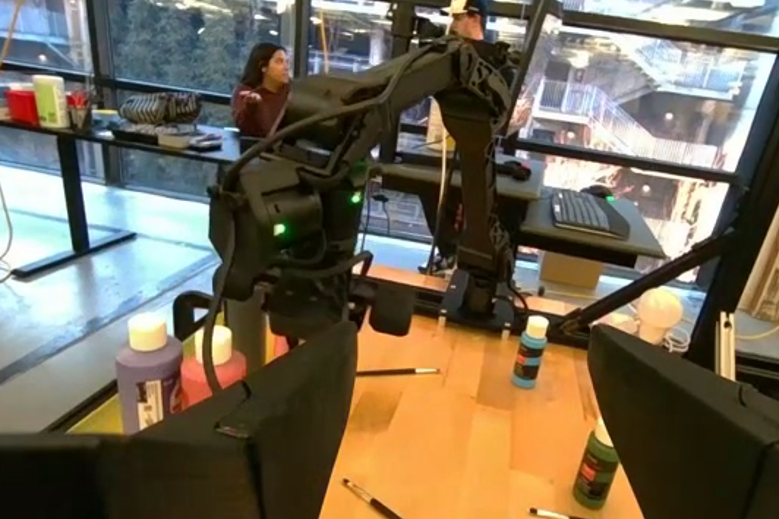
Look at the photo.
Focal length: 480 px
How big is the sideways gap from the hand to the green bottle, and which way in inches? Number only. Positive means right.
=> +6.1
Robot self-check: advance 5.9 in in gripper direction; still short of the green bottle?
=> Yes
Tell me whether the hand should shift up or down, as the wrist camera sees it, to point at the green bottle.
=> down
